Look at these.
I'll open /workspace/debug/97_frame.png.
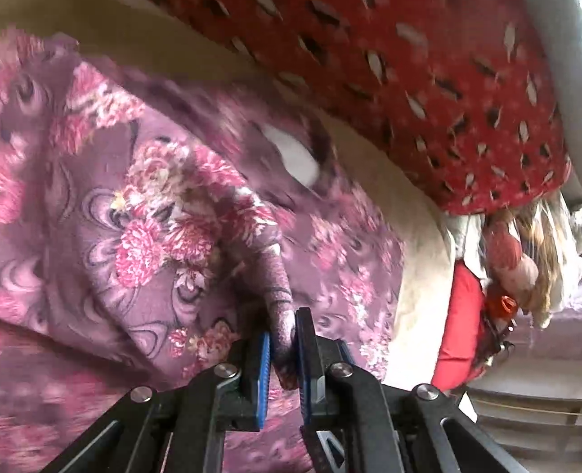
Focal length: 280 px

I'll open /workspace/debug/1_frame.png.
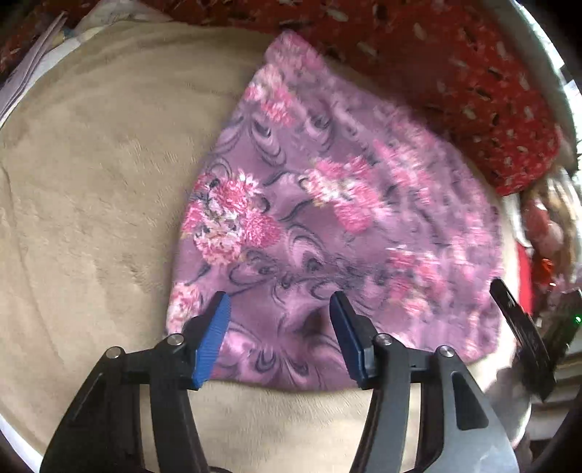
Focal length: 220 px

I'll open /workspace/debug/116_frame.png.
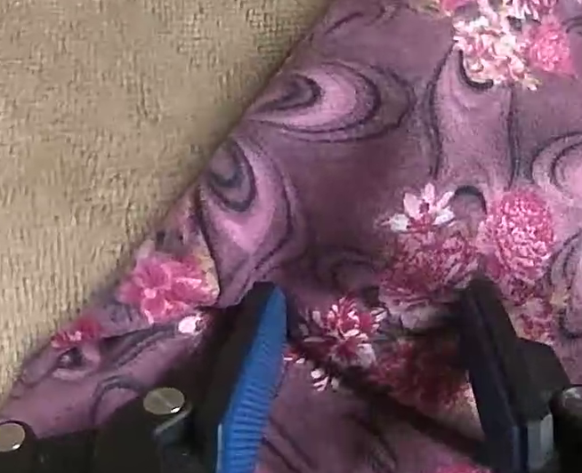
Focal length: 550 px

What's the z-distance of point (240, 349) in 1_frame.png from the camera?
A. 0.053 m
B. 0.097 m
B. 0.097 m
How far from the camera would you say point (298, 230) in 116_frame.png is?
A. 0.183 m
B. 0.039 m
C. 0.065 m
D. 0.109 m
D. 0.109 m
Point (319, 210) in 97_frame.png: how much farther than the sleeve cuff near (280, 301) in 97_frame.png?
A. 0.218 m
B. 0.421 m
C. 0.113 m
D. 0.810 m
C. 0.113 m
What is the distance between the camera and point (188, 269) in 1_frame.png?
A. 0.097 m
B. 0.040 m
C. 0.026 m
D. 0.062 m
A. 0.097 m
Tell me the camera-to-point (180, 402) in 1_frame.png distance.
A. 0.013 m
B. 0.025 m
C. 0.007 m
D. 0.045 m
D. 0.045 m
